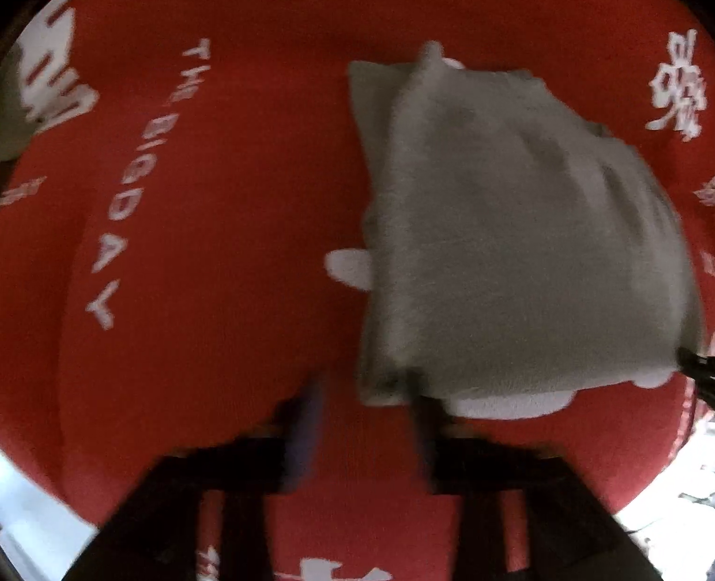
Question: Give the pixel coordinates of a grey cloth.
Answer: 515,242

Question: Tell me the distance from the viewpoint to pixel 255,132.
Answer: about 18.1 centimetres

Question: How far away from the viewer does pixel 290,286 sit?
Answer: about 15.2 centimetres

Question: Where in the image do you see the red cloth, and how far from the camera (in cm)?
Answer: 218,191, 16.7 centimetres

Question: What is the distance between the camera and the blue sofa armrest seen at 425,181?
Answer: not in this picture

